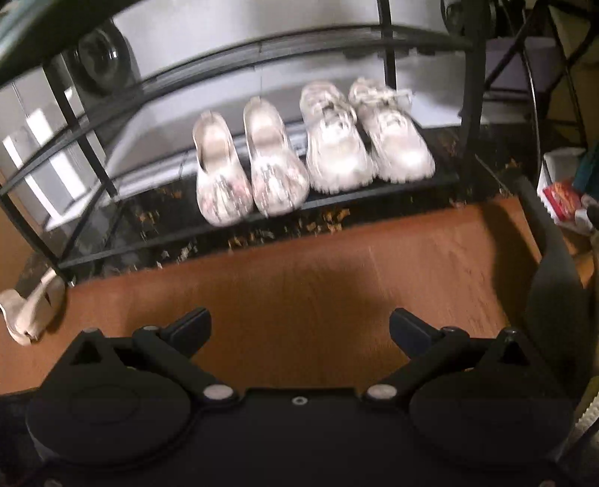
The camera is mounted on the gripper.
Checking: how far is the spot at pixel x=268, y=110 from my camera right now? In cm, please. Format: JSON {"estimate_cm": 42.3}
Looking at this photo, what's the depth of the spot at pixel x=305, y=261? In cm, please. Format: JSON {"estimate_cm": 38.0}
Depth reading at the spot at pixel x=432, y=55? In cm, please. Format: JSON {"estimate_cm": 108.4}
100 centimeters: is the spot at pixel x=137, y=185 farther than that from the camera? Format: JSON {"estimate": false}
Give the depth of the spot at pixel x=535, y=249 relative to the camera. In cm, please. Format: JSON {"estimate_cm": 31.0}
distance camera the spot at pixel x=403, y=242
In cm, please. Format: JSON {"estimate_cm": 37.0}
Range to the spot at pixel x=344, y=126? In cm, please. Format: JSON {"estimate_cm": 36.7}
